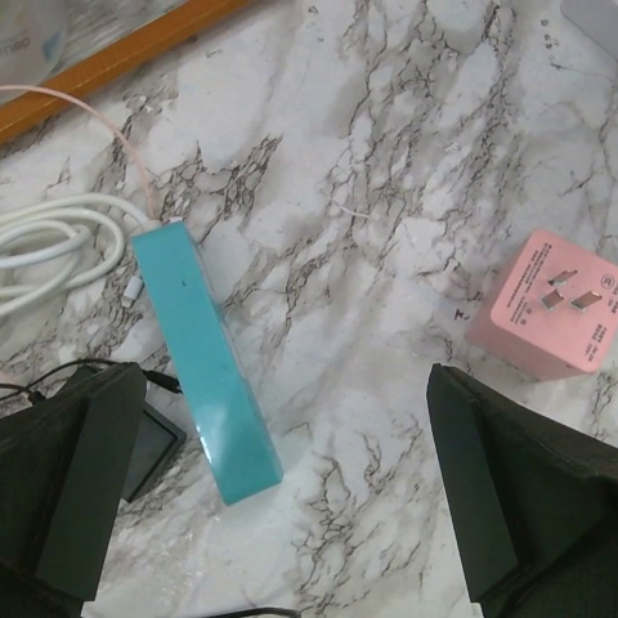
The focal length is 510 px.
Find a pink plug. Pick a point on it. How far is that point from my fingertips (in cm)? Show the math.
Where the fingertips would meet: at (283, 379), depth ≈ 14.9 cm
Pink plug: at (550, 318), depth ≈ 25.9 cm
Ahead = object depth - fingertip depth = 25.9 - 14.9 = 11.0 cm
Right of the fingertips ≈ 13.2 cm
Down from the fingertips ≈ -1.7 cm
Total distance = sqrt(ahead^2 + right^2 + down^2) = sqrt(11.0^2 + 13.2^2 + (-1.7)^2) = 17.3 cm
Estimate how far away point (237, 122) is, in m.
0.349
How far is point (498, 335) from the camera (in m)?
0.274
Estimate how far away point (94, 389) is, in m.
0.118
